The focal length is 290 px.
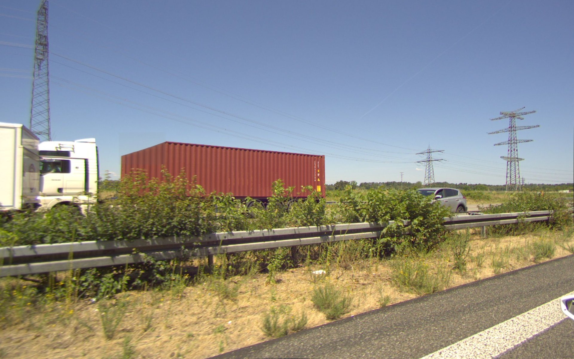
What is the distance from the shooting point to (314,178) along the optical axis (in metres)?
19.8

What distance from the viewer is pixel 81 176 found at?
10.1 m

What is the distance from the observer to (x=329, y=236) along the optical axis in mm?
4841

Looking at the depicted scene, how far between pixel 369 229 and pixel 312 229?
141cm

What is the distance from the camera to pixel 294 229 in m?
4.90

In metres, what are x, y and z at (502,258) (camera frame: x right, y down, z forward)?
(4.21, 1.45, 5.82)

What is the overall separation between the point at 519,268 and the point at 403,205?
7.38ft

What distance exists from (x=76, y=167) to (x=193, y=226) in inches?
317

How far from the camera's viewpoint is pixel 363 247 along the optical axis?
17.2ft

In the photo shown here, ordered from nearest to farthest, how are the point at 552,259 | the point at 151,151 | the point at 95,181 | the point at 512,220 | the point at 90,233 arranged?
the point at 90,233 < the point at 95,181 < the point at 552,259 < the point at 512,220 < the point at 151,151

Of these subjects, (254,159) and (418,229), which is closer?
(418,229)

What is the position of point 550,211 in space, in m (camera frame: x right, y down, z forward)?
(8.72, 0.95, 9.81)

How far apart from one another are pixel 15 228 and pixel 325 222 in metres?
4.38

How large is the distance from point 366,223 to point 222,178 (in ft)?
39.7

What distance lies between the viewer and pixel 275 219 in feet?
16.8

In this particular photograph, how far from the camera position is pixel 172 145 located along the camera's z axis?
15369 mm

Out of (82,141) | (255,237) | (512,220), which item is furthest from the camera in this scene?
(82,141)

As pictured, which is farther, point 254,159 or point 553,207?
point 254,159

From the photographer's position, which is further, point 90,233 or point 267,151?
point 267,151

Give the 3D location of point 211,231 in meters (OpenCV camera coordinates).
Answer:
(-1.14, 0.70, 4.31)

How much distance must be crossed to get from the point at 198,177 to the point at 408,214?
12229mm

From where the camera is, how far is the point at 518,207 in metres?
9.95

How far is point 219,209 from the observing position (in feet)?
14.4
